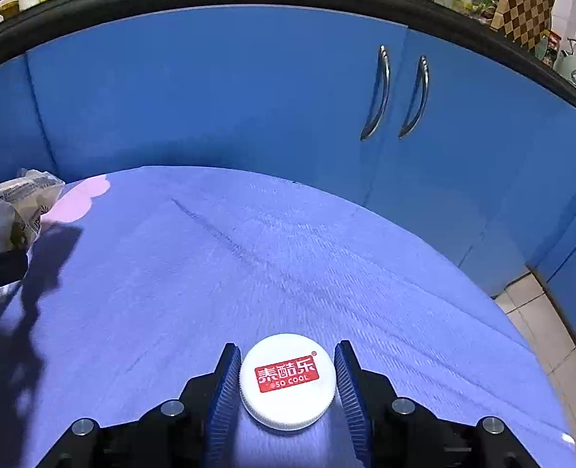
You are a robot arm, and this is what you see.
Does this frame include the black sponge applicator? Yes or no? no
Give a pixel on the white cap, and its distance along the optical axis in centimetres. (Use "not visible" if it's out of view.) (x=287, y=379), 10.7 cm
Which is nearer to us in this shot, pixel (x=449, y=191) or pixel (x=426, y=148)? pixel (x=426, y=148)
